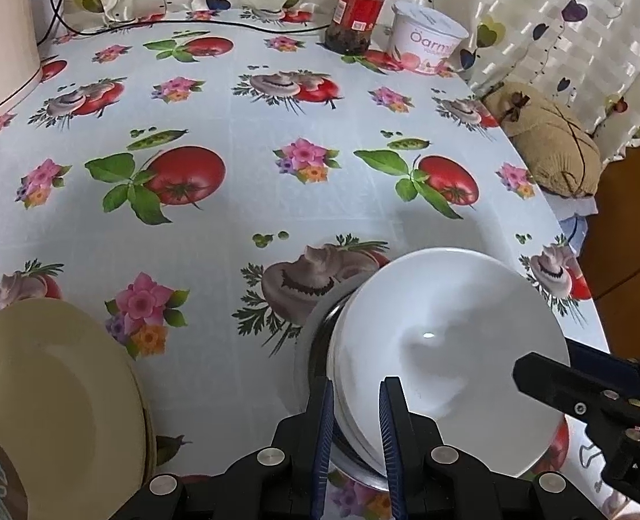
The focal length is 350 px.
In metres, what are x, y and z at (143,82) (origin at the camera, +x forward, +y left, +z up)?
(0.328, 0.201, 0.204)

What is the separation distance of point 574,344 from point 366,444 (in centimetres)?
11.9

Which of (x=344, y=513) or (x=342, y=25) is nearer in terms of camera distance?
(x=344, y=513)

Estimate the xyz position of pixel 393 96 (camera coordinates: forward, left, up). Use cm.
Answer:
(39.6, -8.5, 20.3)

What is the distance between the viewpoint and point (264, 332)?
0.21m

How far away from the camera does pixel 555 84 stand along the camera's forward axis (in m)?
0.66

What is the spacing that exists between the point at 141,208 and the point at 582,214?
0.89 metres

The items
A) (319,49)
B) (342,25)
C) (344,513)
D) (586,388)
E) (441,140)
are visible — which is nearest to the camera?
(586,388)

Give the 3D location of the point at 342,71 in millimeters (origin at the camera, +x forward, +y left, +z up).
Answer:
(406, -23, 243)

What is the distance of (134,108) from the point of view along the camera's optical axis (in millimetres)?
302

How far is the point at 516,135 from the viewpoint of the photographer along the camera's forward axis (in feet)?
1.88

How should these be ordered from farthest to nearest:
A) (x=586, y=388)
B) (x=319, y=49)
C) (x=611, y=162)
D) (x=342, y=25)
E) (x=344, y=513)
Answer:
(x=611, y=162)
(x=319, y=49)
(x=342, y=25)
(x=344, y=513)
(x=586, y=388)

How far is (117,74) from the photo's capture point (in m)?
0.33

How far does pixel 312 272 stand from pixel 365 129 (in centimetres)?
18.1

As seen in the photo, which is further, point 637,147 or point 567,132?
point 637,147

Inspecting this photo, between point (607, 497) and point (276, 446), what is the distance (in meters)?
0.33

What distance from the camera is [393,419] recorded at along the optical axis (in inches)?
3.49

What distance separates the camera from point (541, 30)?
468 mm

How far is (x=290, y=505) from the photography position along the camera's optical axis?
0.207ft

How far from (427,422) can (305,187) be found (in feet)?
0.74

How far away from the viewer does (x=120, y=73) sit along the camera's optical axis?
335mm

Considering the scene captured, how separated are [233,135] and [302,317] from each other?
7.14 inches

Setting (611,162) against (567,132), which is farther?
(611,162)
